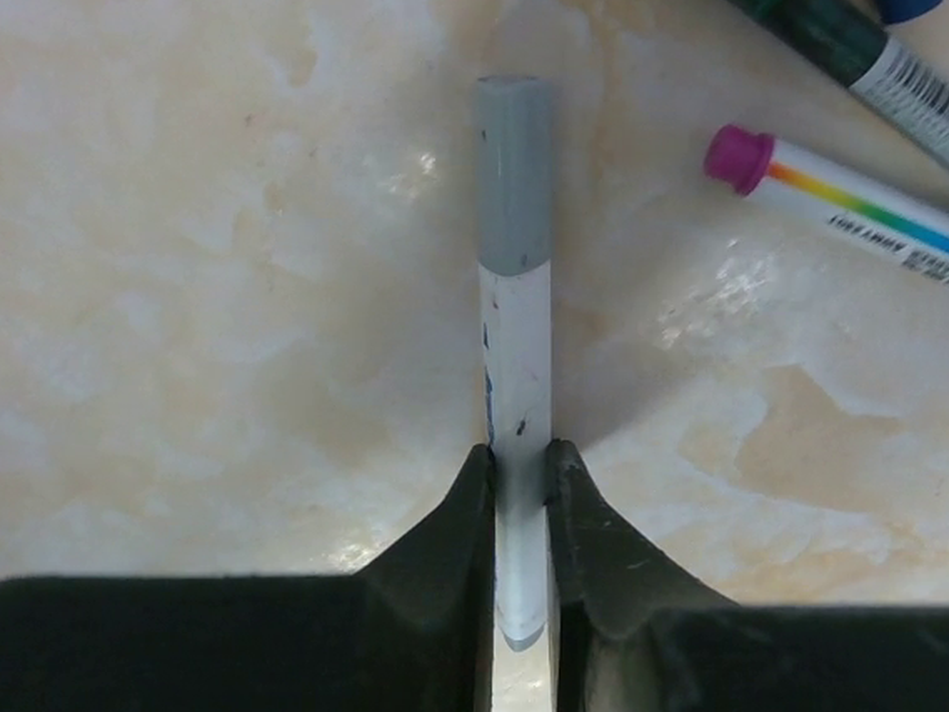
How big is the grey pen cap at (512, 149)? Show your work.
Physical span ≈ 3.1 cm
Endpoints: (512, 77), (512, 274)
Span in pixels = 274 - 77 = 197 px
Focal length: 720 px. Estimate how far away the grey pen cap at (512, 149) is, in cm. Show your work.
Depth = focal length × physical span / span in pixels = 720 × 3.1 / 197 = 11.3 cm
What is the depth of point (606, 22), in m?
0.11
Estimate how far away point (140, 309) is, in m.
0.14
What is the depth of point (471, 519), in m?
0.10
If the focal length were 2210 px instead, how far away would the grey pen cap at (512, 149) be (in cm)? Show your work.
Depth = focal length × physical span / span in pixels = 2210 × 3.1 / 197 = 34.8 cm
